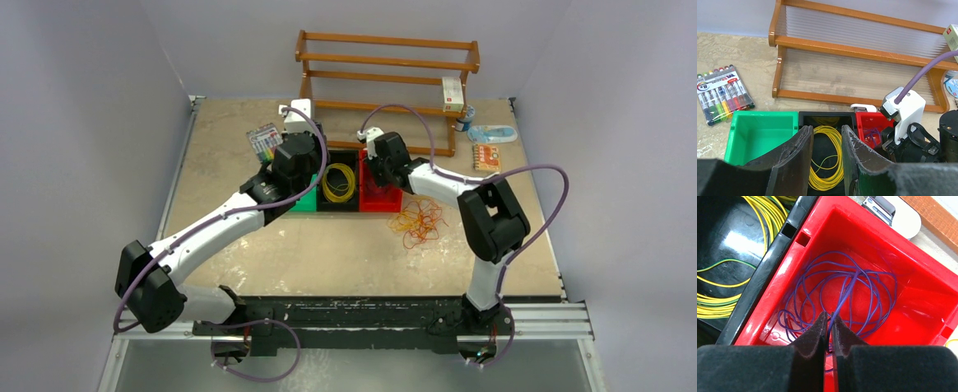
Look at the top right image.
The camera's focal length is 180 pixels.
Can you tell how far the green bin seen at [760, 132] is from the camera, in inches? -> Approximately 15.8 inches
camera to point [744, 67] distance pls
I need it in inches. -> Approximately 19.0 inches
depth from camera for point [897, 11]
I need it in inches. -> Approximately 19.3 inches
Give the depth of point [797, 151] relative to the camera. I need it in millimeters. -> Approximately 90 millimeters
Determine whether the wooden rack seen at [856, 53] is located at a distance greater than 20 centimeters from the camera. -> Yes
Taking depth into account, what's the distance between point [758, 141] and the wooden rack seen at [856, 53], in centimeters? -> Approximately 28.7 centimeters
